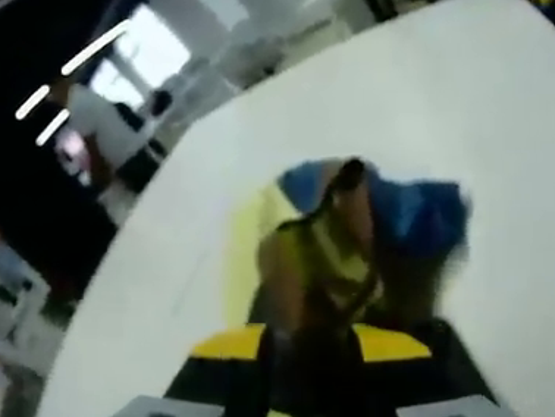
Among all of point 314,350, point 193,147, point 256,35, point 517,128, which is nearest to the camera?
point 314,350

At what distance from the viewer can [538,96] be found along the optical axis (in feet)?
0.78

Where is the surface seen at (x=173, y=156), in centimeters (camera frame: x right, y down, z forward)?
(-36.6, -17.9, 104.9)

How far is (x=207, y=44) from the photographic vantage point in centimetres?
388.2

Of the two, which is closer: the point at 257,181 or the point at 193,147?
the point at 257,181

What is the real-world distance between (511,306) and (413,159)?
0.645 feet

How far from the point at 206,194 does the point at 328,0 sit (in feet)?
6.49

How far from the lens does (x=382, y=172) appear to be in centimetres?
33.4

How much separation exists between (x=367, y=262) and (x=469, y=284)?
0.08 m

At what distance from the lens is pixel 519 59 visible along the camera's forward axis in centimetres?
28.5

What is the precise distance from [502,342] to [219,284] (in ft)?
1.09

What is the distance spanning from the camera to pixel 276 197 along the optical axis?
0.911 feet

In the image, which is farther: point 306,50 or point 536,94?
point 306,50

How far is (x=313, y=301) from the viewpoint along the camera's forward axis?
17.9 cm

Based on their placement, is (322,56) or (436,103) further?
(322,56)

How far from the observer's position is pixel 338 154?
0.41 metres

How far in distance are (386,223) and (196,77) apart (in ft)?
8.71

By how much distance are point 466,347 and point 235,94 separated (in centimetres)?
252.2

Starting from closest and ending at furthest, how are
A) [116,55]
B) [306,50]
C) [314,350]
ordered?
[314,350], [306,50], [116,55]

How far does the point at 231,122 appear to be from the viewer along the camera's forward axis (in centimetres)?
84.8

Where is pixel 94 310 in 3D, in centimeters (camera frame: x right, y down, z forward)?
(-46.3, 25.5, 65.9)

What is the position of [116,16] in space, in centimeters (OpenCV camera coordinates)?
(-269.6, -303.1, 388.0)

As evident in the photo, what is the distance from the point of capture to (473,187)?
0.792 feet
